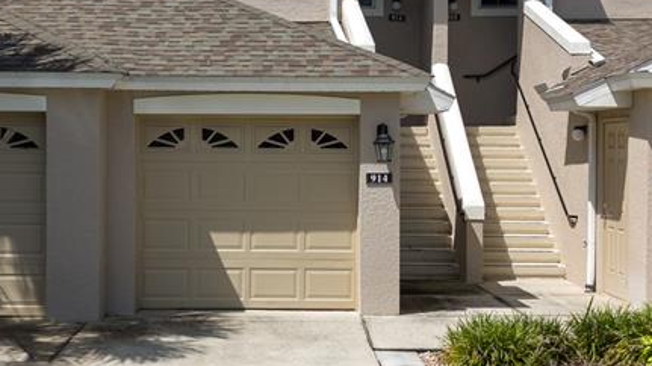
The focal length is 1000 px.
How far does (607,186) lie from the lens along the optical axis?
1352cm

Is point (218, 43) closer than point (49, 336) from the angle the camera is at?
No

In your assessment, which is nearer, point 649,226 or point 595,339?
point 595,339

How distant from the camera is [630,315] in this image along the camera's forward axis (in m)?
9.44

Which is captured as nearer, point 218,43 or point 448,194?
point 218,43

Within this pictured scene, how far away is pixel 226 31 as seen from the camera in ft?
40.1

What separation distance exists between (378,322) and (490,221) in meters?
4.58

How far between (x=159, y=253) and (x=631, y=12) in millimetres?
10273

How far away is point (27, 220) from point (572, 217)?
7.54m

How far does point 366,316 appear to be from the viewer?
11.2m

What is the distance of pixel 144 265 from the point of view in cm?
1160

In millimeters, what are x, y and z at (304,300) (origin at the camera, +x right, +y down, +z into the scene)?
(-257, 1374, 11714)

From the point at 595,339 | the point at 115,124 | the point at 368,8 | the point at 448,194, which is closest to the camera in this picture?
the point at 595,339

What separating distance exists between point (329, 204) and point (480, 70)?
25.7 feet

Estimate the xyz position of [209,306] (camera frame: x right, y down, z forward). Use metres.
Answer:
(-1.38, 1.45, 11.70)

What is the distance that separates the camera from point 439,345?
9.54 meters

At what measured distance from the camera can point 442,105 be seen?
39.0 feet

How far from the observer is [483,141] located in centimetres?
1666

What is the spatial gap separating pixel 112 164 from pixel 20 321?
79.4 inches

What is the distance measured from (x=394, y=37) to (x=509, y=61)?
223 centimetres

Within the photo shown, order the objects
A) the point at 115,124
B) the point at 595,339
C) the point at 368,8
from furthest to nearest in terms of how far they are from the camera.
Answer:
the point at 368,8 > the point at 115,124 > the point at 595,339

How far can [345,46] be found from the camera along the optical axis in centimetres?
1186

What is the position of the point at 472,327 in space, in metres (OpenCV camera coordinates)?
(1.27, 1.26, 8.79)
